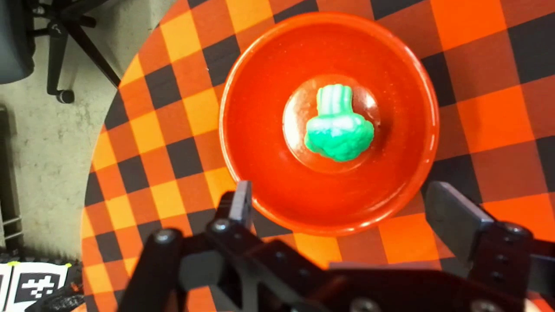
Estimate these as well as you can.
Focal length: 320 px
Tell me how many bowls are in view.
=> one bowl
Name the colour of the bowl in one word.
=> Red
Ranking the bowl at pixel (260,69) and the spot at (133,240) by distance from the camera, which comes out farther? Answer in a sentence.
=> Depth comparison of the bowl at pixel (260,69) and the spot at (133,240): the farther is the spot at (133,240).
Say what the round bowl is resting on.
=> a checkered tablecloth
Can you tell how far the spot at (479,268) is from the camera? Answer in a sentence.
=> Along the camera's viewing axis, the spot at (479,268) is 8.9 centimetres out.
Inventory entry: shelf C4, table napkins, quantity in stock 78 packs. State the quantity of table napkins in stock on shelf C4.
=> There are 78 packs of table napkins in stock on shelf C4.
